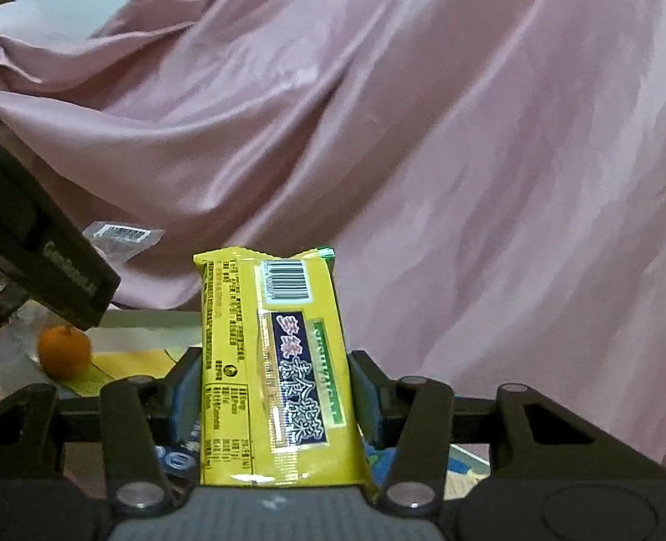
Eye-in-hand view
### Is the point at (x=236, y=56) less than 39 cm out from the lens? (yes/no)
no

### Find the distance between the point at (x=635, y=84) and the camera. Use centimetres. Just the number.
39.5

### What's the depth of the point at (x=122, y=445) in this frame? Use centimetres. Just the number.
6.6

